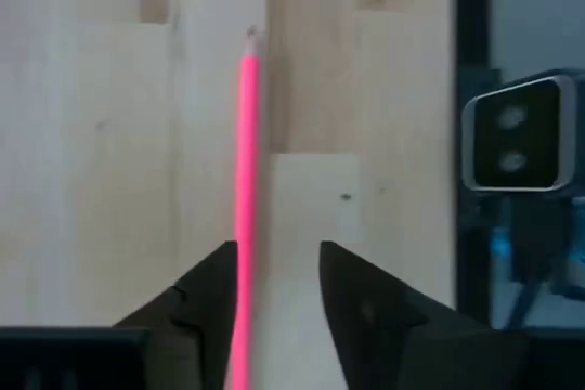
Prompt: Relative to where the hand is now, is the pink pencil left or right?
Response: left

Prompt: Tell me the distance between the camera and the pink pencil. A rough figure will do.
Response: 6 inches

